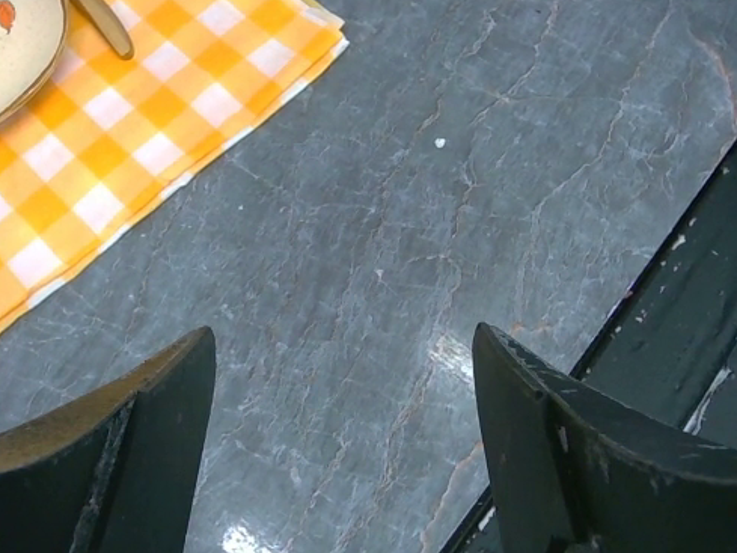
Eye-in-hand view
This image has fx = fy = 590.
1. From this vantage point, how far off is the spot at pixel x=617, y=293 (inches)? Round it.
14in
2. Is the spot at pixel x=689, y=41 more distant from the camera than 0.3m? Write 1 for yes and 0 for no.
1
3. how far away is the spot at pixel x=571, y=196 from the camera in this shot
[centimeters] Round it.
38cm
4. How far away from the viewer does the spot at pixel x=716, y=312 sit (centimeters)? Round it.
36cm
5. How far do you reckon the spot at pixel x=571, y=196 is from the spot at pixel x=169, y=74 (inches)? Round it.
11in
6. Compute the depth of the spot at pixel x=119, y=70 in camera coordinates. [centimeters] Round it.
39cm
